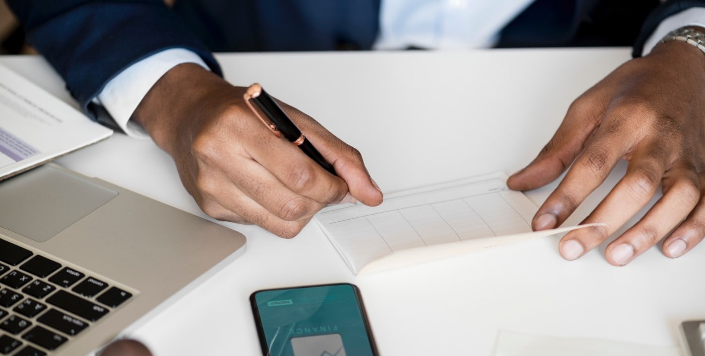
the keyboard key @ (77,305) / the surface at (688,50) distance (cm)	55.7
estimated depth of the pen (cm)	61.4
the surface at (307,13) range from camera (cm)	101.8
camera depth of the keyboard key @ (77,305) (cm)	58.9
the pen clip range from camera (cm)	58.5
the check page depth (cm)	69.3
